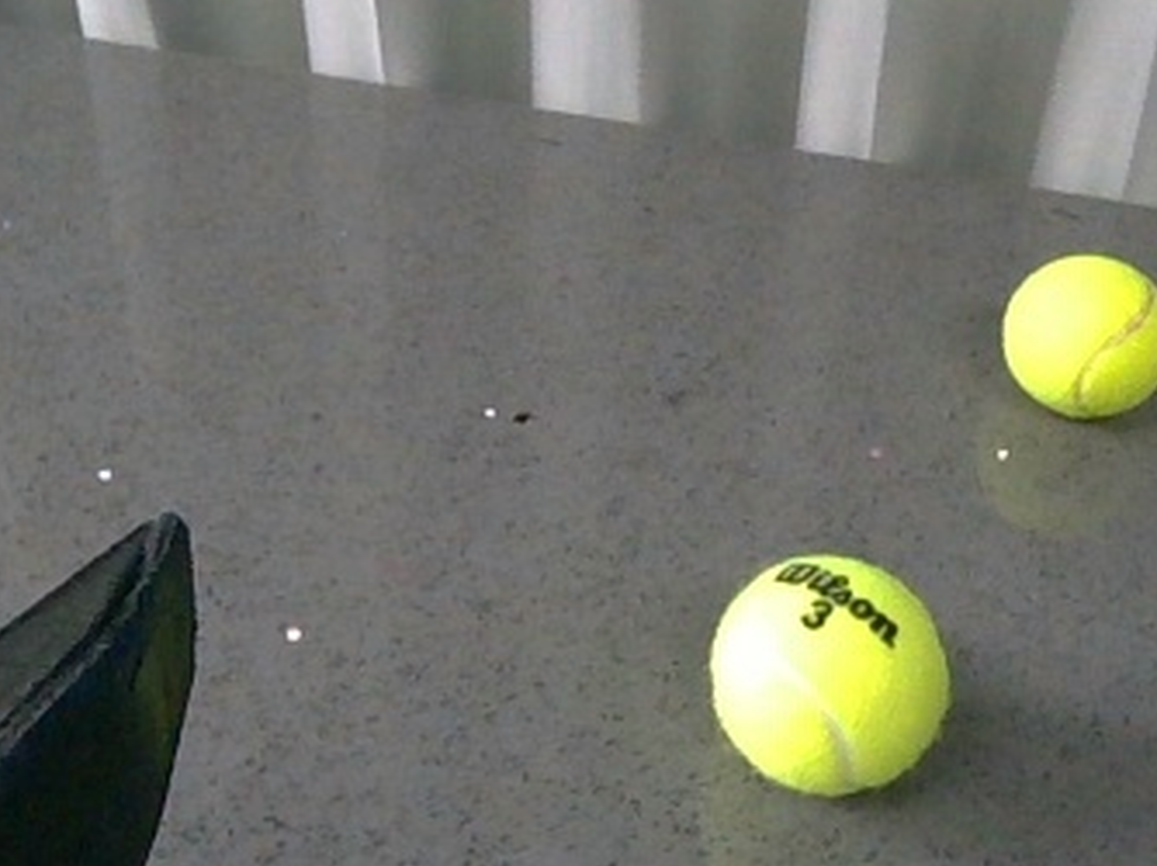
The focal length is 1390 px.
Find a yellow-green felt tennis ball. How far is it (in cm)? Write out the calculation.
Position in the image: (826, 663)
Edge pixels: (829, 555), (829, 794)
Size in pixels = 794 - 555 = 239 px
Actual size ~ 6.6 cm
Distance = focal length * actual size / size in pixels = 1390 * 6.6 / 239 = 38.4 cm
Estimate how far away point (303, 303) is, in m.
0.612
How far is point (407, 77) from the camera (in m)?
0.815
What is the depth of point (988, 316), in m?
0.629
